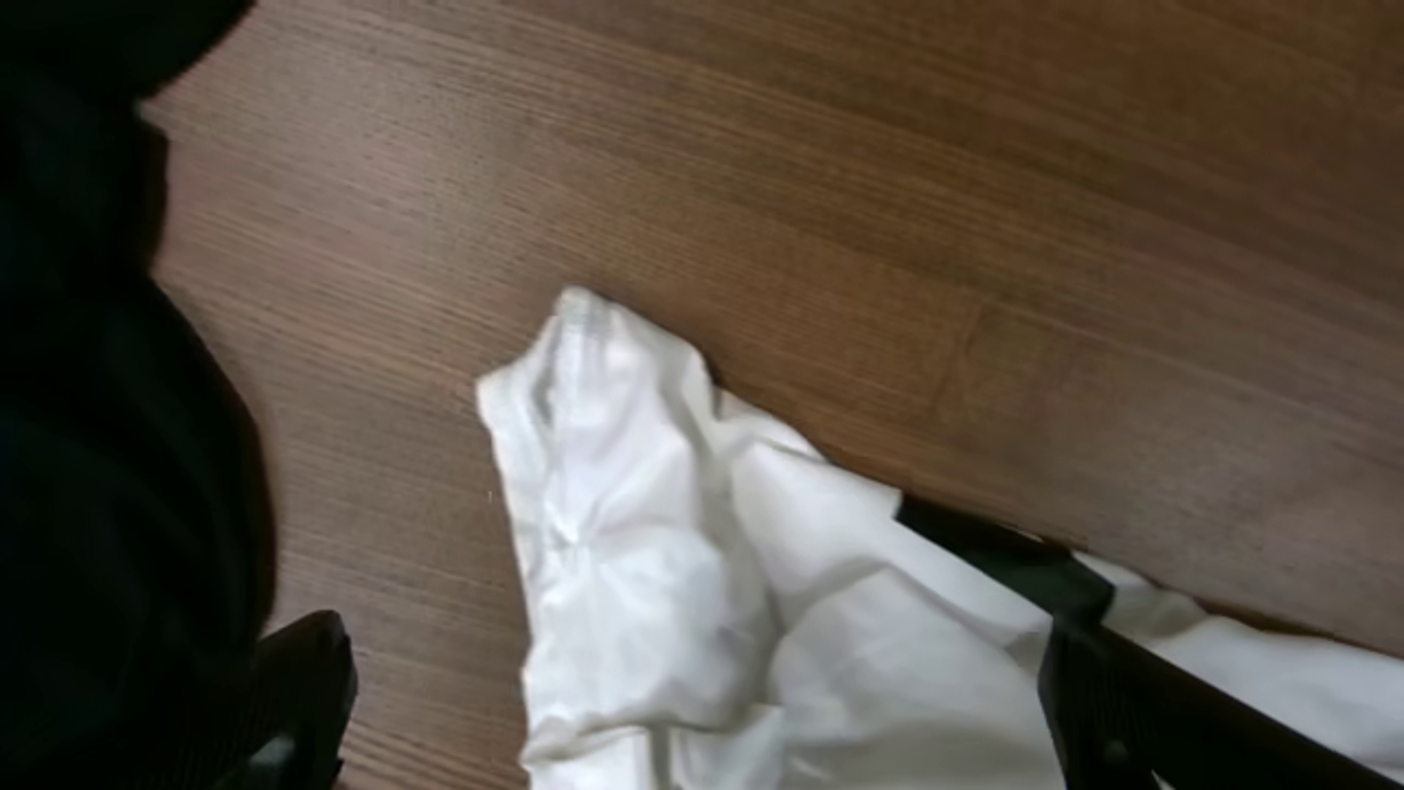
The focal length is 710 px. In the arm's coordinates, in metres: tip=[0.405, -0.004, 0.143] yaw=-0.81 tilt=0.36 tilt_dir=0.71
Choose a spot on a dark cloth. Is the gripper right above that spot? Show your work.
Dark cloth: at (134, 490)
Going straight down, the gripper lands at: (690, 459)
Error right in the image ≈ -0.181 m
Error up in the image ≈ -0.012 m
Image right, in the arm's axes = (cos(yaw), sin(yaw)) = (cos(-0.81), sin(-0.81)) = (0.689, -0.724)
Image up, in the arm's axes = (-sin(yaw), cos(yaw)) = (0.724, 0.689)
Move = error right × image right + error up × image up = -0.181 × (0.689, -0.724) + (-0.012) × (0.724, 0.689) = (-0.133, 0.123) m
Goal = tip + move = (0.405, -0.004) + (-0.133, 0.123) = (0.272, 0.119) m
Distance to move = √((-0.133)² + 0.123²) = 0.181 m
Lined up (within 0.02 m)? 0.181 ≥ 0.02, so no
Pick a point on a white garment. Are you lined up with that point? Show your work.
White garment: at (777, 648)
Going straight down, the gripper lands at: (690, 459)
Error right in the image ≈ 0.032 m
Error up in the image ≈ -0.071 m
Image right, in the arm's axes = (cos(yaw), sin(yaw)) = (cos(-0.81), sin(-0.81)) = (0.689, -0.724)
Image up, in the arm's axes = (-sin(yaw), cos(yaw)) = (0.724, 0.689)
Move = error right × image right + error up × image up = 0.032 × (0.689, -0.724) + (-0.071) × (0.724, 0.689) = (-0.029, -0.072) m
Goal = tip + move = (0.405, -0.004) + (-0.029, -0.072) = (0.376, -0.076) m
Distance to move = √((-0.029)² + (-0.072)²) = 0.078 m
Lined up (within 0.02 m)? 0.078 ≥ 0.02, so no
